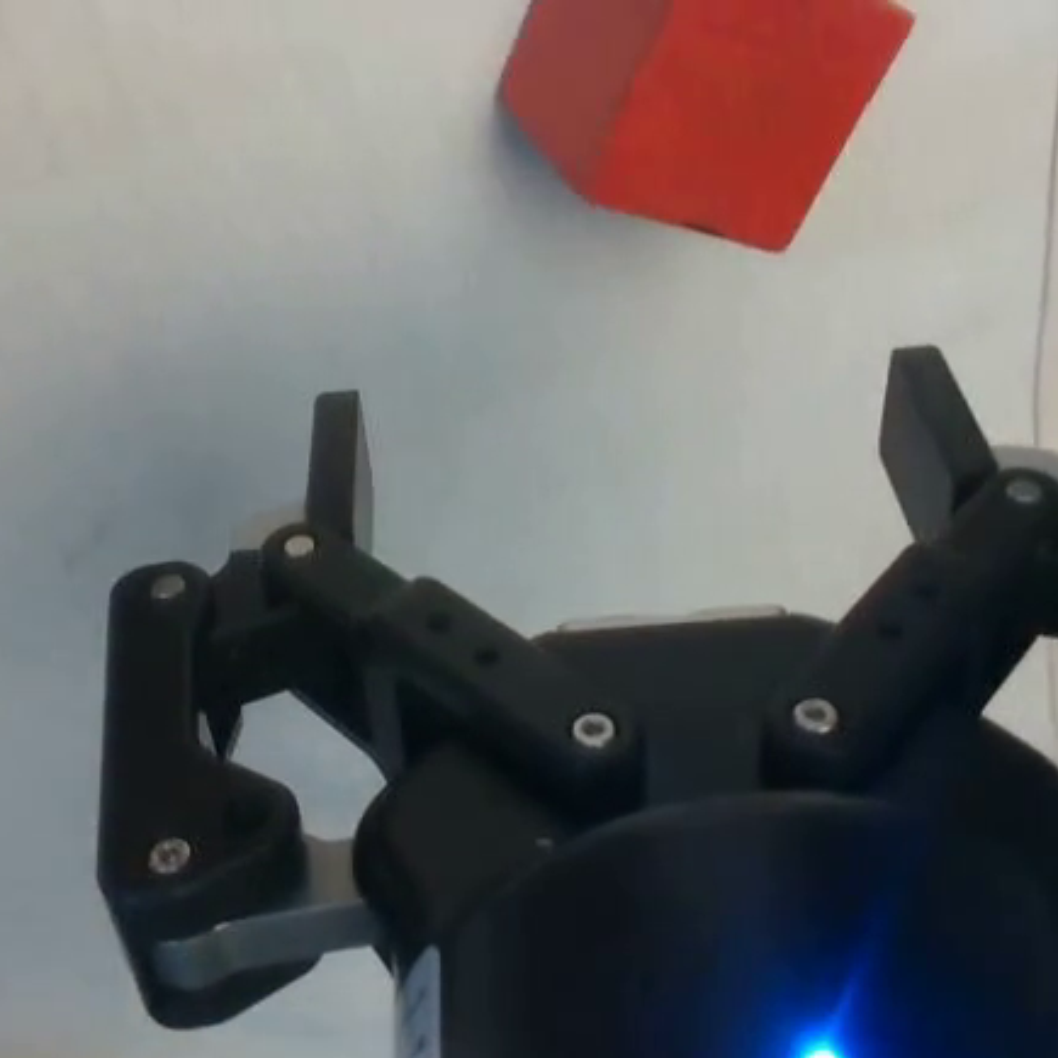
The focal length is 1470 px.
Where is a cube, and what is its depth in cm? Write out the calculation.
Location: (708, 110)
Edge pixels: (519, 126), (854, 126)
Span in the image = 854 - 519 = 335 px
Real span: about 6.4 cm
Distance from the camera = focal length * real span / span in the image = 1470 * 6.4 / 335 = 28.1 cm
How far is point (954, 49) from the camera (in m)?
0.335
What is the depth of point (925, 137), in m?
0.348
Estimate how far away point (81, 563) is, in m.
0.352
